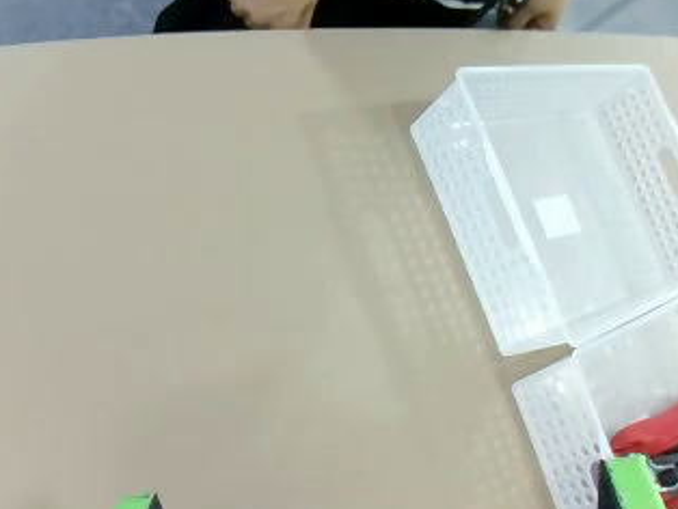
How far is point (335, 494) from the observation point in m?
0.463

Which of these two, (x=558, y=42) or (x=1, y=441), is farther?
(x=558, y=42)

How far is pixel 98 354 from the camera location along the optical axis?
0.413 metres

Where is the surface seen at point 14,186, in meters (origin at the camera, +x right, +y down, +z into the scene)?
(-0.183, -0.039, 0.417)

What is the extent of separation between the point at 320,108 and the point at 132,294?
0.685 ft

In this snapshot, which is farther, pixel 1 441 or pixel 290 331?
pixel 290 331

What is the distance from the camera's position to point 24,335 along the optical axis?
39.3 centimetres

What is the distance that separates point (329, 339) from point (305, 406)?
0.049m

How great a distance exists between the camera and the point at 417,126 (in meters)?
0.598

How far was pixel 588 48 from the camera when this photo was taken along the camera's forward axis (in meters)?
0.813

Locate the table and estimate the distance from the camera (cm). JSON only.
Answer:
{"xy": [89, 305], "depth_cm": 41.9}

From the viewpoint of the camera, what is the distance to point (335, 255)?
1.722 feet

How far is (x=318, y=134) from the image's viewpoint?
55.4 cm

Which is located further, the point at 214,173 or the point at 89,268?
the point at 214,173

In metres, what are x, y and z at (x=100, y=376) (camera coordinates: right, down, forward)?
(-0.130, 0.066, 0.409)

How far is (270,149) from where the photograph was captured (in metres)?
0.525

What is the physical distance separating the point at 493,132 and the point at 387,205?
0.153m

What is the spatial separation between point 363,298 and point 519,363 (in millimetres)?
146
